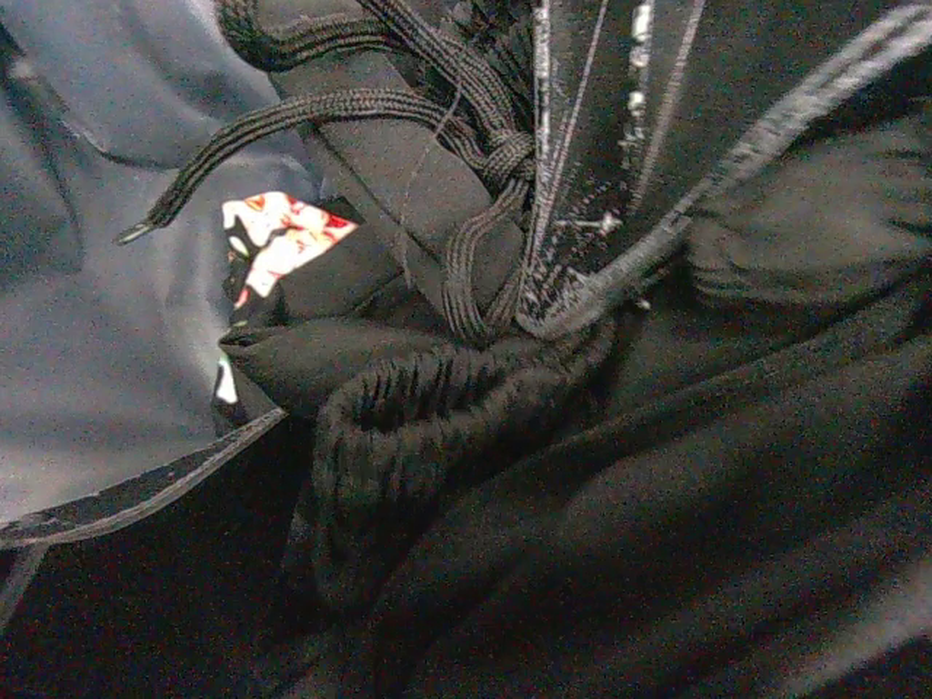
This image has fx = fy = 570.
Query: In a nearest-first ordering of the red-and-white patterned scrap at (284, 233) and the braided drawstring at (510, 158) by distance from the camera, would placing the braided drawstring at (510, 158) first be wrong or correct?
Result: correct
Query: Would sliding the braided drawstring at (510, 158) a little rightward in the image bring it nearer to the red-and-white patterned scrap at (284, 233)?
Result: no
